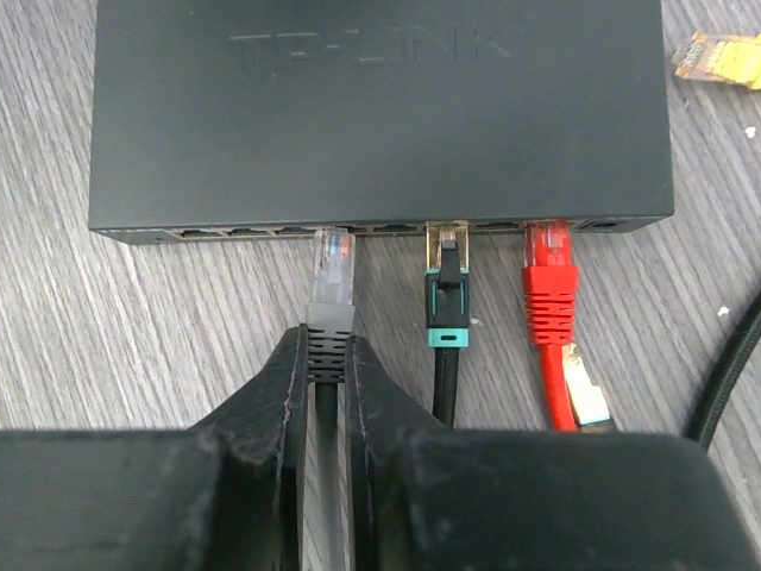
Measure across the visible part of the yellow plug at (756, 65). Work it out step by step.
Physical size ≈ 1.4 cm
Edges: (756, 36), (756, 88)
Size in pixels = 88 - 36 = 52 px
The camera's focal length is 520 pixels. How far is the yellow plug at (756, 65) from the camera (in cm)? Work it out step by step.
Depth = focal length · physical size / size in pixels = 520 · 1.4 / 52 = 14.0 cm
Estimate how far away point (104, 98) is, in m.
0.14
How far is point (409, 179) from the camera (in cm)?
13.6
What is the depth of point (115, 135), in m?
0.14
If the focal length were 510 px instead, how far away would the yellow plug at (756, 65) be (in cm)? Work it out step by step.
Depth = focal length · physical size / size in pixels = 510 · 1.4 / 52 = 13.7 cm
